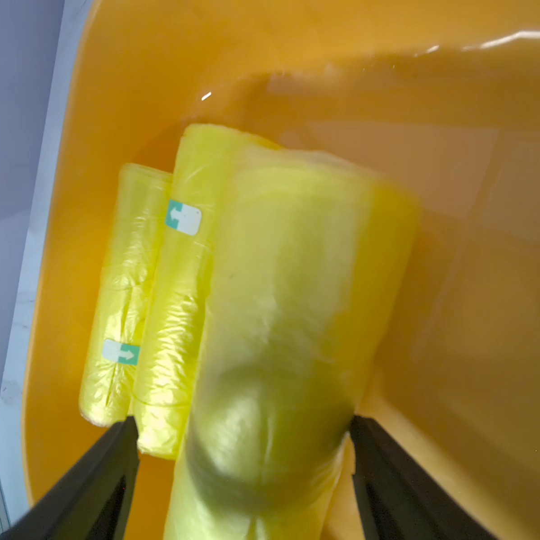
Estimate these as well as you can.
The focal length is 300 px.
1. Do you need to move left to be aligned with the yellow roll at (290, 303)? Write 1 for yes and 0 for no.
0
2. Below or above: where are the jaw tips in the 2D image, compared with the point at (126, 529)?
above
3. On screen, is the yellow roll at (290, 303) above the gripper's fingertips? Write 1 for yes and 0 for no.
1
